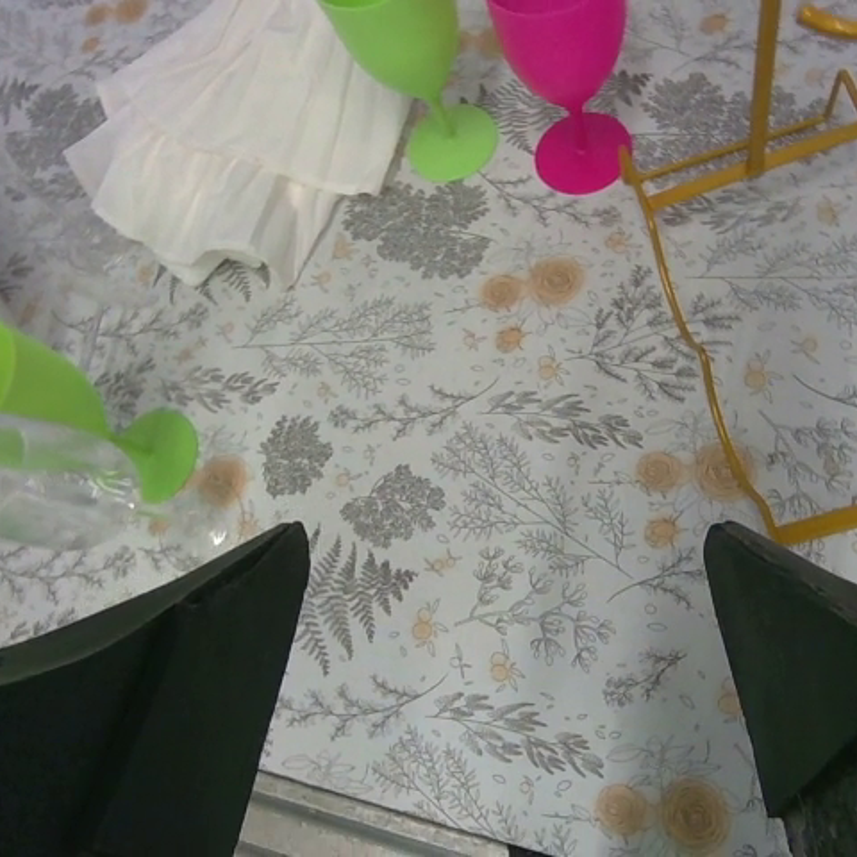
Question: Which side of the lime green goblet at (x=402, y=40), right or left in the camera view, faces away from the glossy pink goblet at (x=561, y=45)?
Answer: Left

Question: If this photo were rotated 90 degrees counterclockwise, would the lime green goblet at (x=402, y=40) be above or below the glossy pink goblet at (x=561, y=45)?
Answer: Below

